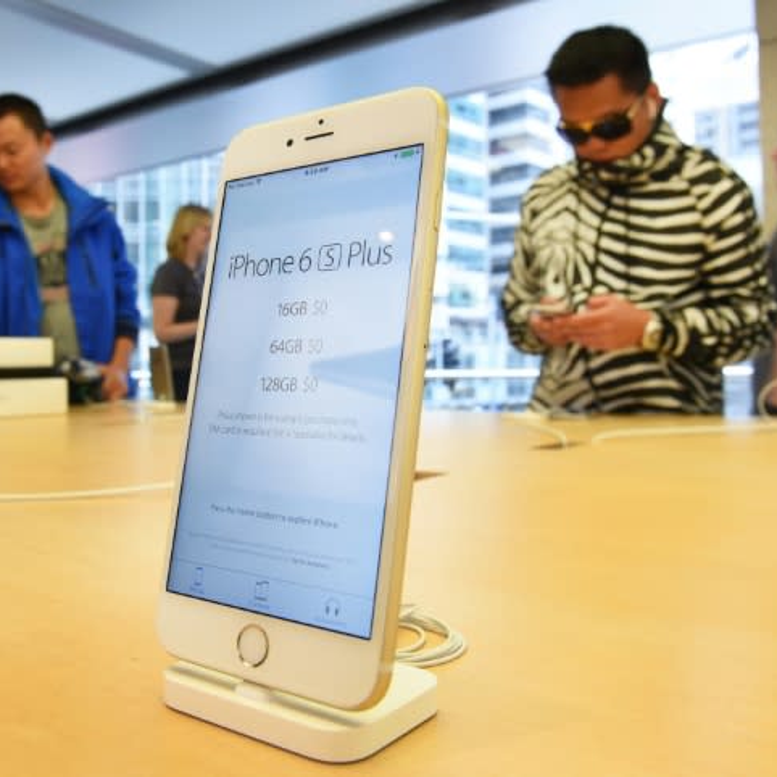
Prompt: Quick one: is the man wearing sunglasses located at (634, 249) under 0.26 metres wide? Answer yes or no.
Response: no

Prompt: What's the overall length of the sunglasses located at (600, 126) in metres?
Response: 0.13 metres

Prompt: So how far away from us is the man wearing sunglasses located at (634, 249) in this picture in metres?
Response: 2.00 metres

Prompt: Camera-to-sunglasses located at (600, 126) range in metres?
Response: 1.93 metres

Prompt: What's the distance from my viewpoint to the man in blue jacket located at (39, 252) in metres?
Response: 2.48 metres

